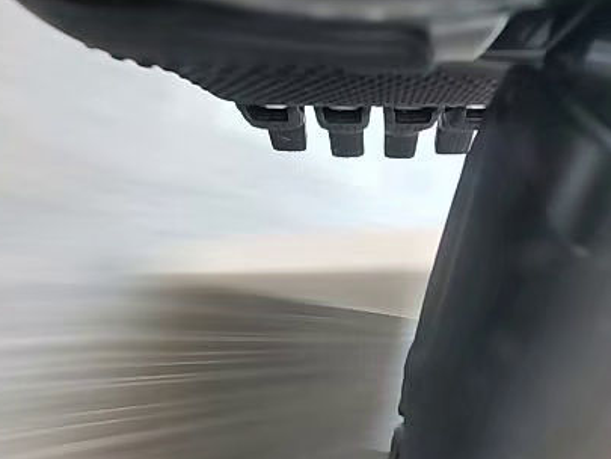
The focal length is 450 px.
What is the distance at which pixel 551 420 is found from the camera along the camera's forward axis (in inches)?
2.21

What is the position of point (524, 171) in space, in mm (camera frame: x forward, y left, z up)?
(50, -26, 7)

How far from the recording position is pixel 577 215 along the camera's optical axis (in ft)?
0.151

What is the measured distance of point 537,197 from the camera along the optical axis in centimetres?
4.9

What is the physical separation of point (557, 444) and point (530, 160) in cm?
3.9

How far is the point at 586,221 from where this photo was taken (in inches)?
1.79

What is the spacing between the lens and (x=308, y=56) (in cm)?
5.1

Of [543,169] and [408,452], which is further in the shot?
[408,452]

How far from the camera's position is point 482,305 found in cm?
5.9

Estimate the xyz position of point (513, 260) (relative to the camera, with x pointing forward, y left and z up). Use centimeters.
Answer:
(5.3, -2.6, -0.4)

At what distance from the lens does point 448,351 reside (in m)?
0.066

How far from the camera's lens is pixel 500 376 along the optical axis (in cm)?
5.8

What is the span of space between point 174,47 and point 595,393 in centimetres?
6.5

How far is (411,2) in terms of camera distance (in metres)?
0.042

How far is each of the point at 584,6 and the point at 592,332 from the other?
36mm

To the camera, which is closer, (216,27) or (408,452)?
(216,27)

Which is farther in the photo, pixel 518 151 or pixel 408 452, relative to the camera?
pixel 408 452

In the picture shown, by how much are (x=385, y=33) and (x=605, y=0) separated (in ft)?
0.069

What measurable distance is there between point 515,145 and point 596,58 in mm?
12

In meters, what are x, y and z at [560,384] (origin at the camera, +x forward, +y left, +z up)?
(0.053, -0.032, -0.020)
